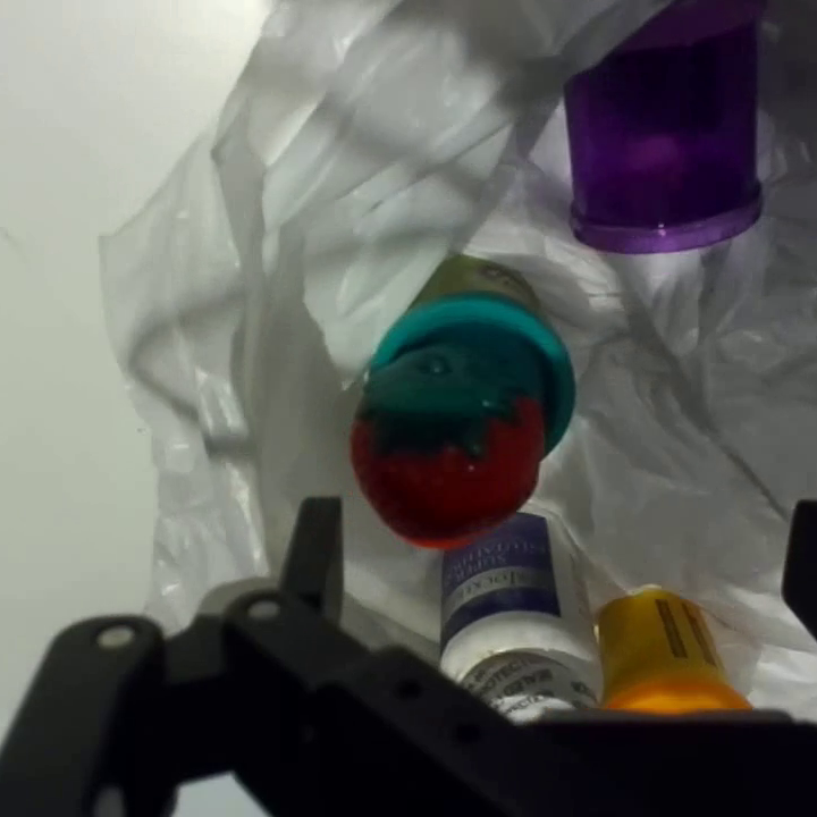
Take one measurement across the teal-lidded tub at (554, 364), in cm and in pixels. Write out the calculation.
Physical size ≈ 4.7 cm
Opposite edges: (371, 358), (547, 453)
Size in pixels = √((547 - 371)² + (453 - 358)²) = 200 px
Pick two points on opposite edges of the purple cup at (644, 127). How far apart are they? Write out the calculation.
Physical size ≈ 4.2 cm
Opposite edges: (567, 127), (756, 127)
Size in pixels = 756 - 567 = 189 px
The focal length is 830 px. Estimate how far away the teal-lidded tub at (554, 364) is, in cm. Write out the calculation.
Distance = focal length · physical size / size in pixels = 830 · 4.7 / 200 = 19.5 cm
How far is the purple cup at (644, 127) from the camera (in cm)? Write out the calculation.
Distance = focal length · physical size / size in pixels = 830 · 4.2 / 189 = 18.4 cm
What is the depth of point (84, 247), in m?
0.251
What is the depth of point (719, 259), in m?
0.220
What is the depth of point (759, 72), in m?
0.206
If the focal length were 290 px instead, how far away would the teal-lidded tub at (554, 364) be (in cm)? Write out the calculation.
Distance = focal length · physical size / size in pixels = 290 · 4.7 / 200 = 6.8 cm
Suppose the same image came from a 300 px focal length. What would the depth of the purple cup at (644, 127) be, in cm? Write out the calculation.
Distance = focal length · physical size / size in pixels = 300 · 4.2 / 189 = 6.7 cm
